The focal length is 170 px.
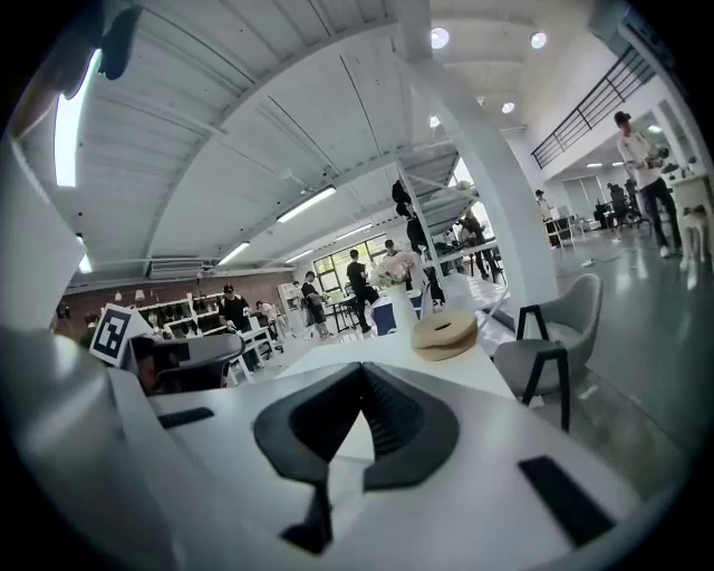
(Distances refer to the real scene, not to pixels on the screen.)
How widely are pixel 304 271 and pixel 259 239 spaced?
58.77 inches

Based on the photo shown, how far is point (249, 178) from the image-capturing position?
1.916m

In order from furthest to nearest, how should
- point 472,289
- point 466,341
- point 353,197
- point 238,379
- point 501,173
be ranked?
point 353,197 > point 238,379 > point 472,289 > point 501,173 > point 466,341

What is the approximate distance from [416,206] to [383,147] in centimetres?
192.1

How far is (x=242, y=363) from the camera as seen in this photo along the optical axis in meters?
2.144

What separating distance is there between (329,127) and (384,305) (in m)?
2.329

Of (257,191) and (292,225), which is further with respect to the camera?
(292,225)

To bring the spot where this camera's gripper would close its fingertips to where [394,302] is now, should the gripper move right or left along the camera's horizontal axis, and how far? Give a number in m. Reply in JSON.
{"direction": "right", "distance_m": 0.130}

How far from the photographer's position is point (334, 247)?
4538 mm

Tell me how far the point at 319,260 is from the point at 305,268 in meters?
0.494

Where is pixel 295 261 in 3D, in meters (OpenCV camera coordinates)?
(-1.953, -0.580, 4.661)

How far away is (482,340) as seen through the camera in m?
1.347

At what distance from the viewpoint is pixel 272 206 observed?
2.848 m

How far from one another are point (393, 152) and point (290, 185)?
1784 millimetres

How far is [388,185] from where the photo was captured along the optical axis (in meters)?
3.507

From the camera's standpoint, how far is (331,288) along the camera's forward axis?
4.564 metres

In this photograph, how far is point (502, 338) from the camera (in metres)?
1.231

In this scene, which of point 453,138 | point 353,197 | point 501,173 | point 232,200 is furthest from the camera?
point 353,197

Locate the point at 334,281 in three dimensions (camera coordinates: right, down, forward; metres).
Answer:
(-0.773, 0.003, 4.545)

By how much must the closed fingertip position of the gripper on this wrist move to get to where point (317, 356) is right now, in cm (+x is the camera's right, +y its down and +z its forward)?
(-22.3, 32.9, 69.5)

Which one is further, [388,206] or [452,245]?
[388,206]

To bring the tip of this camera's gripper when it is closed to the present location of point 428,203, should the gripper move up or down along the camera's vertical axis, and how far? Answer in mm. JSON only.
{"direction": "up", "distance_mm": 620}

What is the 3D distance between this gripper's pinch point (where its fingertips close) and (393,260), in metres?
0.492

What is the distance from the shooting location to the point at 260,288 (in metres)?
4.766

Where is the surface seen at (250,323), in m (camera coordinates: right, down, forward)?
(-2.024, 0.769, 2.667)

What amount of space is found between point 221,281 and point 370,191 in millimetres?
4607

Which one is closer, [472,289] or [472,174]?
[472,174]
